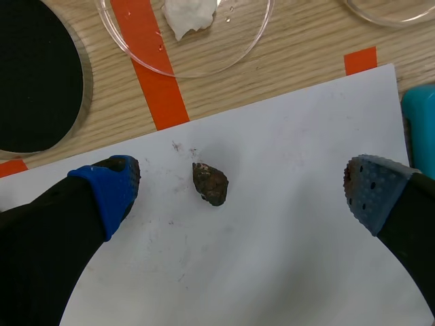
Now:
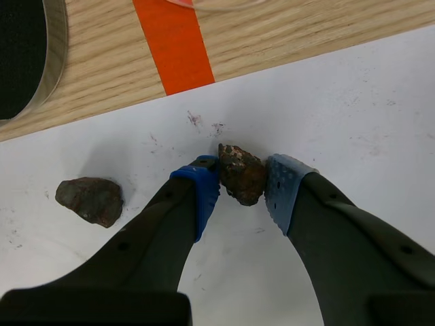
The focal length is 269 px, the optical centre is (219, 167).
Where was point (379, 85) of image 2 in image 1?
[295, 119]
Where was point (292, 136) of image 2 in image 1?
[244, 155]
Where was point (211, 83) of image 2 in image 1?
[187, 121]
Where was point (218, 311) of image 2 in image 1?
[200, 308]
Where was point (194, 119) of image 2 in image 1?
[176, 146]
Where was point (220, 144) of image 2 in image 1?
[193, 162]
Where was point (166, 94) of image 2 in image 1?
[157, 129]
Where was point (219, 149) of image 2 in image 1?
[193, 165]
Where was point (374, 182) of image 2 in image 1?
[304, 185]
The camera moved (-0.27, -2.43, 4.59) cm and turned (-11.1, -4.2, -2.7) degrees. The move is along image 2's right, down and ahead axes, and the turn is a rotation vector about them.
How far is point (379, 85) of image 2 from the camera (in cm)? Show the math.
In image 1: (295, 119)
Lens distortion: small
Without the rotation = (295, 119) rotated by (11.1, 4.2, 2.7) degrees = (325, 65)
Parallax in x = 325 − 379 = -54 px
Pixels from centre = 325 − 219 = 106 px
Depth = (focal length × move right − pixels from centre × move ahead) / parallax = (269 × (-0.27) − 106 × 4.59) / (-54) = (-72.63 − 486.54) / (-54) = -559.17 / (-54) = 10.4 cm
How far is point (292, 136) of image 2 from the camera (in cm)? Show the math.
In image 1: (244, 155)
Lens distortion: small
Without the rotation = (244, 155) rotated by (11.1, 4.2, 2.7) degrees = (267, 103)
Parallax in y = 103 − 136 = -33 px
Pixels from centre = 103 − 167 = -64 px
Depth = (focal length × move down − pixels from centre × move ahead) / parallax = (269 × (-2.43) − (-64) × 4.59) / (-33) = (-653.67 − (-293.76)) / (-33) = -359.91 / (-33) = 10.9 cm
